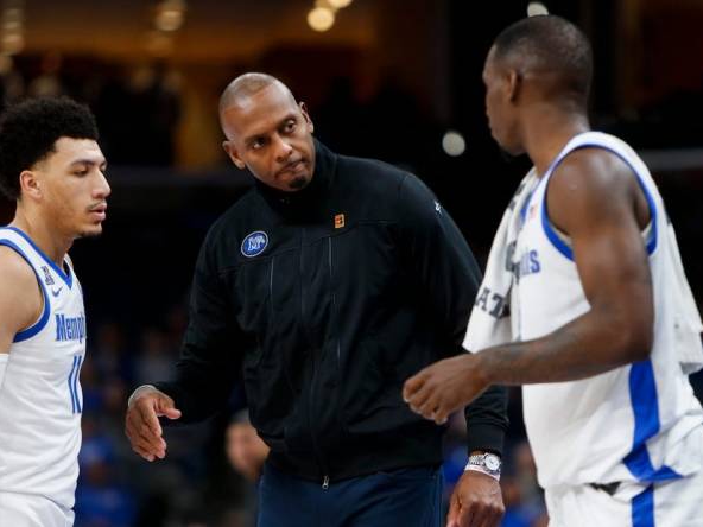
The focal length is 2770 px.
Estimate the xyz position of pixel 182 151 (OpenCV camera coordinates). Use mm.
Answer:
(-3125, -2073, 51181)

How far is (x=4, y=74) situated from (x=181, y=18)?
6442mm

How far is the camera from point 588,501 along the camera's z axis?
276 inches

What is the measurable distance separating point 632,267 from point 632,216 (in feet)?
0.52

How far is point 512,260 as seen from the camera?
7233 mm

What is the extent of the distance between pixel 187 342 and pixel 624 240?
340 centimetres

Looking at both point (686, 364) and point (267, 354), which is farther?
point (267, 354)

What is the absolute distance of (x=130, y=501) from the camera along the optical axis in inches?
1091

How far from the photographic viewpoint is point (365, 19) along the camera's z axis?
45695 millimetres

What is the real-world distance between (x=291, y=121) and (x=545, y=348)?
8.47 feet

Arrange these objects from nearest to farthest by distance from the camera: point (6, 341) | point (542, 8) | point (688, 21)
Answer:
point (6, 341) → point (542, 8) → point (688, 21)

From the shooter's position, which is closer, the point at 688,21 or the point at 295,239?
the point at 295,239

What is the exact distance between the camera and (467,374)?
21.6 feet

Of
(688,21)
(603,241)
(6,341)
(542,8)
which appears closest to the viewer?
(603,241)

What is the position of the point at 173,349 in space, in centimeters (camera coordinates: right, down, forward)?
(-213, 103, 3322)

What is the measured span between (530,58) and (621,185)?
585 mm

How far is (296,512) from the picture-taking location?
350 inches

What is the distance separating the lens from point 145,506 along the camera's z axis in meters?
27.2

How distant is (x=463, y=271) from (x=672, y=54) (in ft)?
108

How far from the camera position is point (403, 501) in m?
8.73

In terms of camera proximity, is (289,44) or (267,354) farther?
(289,44)

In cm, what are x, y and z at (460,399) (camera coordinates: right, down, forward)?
(26, 32, 660)

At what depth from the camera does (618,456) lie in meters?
6.86
